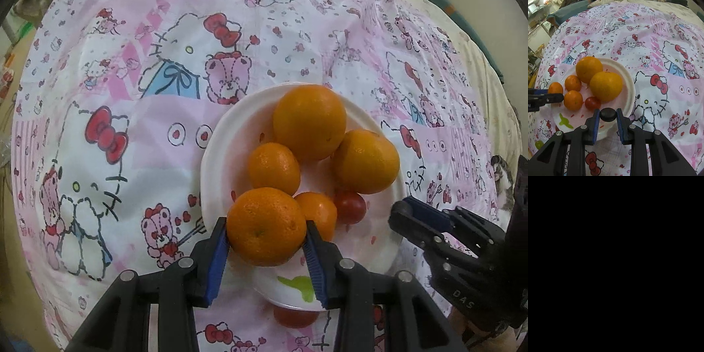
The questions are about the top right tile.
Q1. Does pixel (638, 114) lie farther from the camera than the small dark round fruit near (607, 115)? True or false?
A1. True.

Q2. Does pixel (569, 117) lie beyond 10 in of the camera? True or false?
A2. False.

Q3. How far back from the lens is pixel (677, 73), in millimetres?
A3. 157 mm.

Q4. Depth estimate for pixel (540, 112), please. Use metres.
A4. 0.173 m.

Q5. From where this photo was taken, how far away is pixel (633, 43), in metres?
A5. 0.224 m.

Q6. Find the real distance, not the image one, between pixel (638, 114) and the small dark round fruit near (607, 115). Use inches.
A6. 2.3 in.

